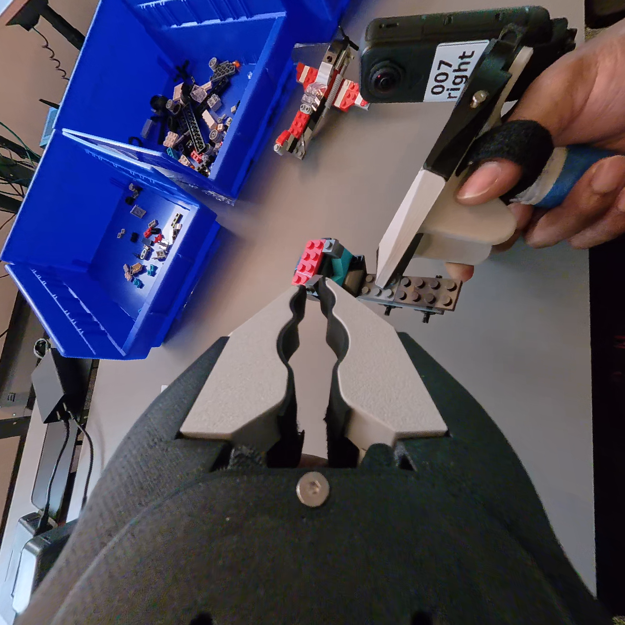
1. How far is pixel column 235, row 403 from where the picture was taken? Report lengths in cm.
7.1 centimeters
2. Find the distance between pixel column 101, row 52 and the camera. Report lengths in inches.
14.8 inches
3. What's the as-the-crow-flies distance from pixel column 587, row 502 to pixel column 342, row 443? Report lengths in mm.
164 millimeters
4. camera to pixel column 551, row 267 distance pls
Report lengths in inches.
7.7 inches
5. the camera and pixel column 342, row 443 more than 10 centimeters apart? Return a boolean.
True
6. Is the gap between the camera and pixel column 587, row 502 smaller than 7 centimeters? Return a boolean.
False
